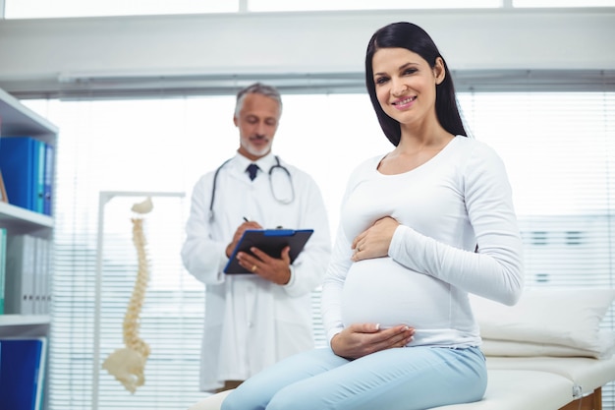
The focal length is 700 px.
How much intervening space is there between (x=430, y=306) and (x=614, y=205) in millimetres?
2823

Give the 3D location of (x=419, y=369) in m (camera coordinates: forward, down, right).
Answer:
(1.23, 0.29, 0.20)

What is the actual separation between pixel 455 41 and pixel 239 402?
9.17 feet

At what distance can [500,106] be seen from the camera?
3.81 m

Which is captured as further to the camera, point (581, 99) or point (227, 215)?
point (581, 99)

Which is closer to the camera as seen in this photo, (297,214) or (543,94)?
(297,214)

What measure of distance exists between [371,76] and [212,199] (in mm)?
1312

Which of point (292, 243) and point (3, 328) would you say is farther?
point (3, 328)

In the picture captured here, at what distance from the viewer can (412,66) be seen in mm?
1474

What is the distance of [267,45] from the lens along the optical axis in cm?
371

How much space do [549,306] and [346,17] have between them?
1.99 meters

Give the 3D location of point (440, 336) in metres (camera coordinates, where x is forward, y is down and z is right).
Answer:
(1.31, 0.25, 0.25)

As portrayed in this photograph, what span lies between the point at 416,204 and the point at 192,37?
8.80 ft

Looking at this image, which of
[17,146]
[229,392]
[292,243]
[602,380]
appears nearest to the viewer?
[229,392]

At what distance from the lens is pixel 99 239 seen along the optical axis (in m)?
3.12

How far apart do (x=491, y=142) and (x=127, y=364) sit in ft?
7.16

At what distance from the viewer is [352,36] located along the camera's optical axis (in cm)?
369

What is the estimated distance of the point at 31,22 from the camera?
377cm

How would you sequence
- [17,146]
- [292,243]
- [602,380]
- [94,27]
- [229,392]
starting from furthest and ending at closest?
[94,27] → [17,146] → [292,243] → [602,380] → [229,392]

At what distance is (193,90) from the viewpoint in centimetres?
391

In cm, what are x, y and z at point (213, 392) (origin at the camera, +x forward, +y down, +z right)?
(273, 73, -36)

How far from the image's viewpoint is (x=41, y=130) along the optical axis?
3307mm

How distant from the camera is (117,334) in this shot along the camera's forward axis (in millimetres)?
3879
